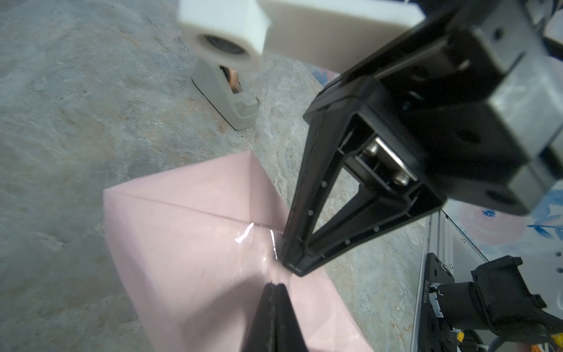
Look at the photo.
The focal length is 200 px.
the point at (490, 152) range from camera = 6.5 cm
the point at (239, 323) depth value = 8.5 cm
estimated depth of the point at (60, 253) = 16.2 cm
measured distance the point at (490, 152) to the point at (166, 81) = 35.6 cm
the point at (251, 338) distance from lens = 6.3 cm
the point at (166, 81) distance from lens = 29.8 cm
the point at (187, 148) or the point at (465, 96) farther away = the point at (187, 148)
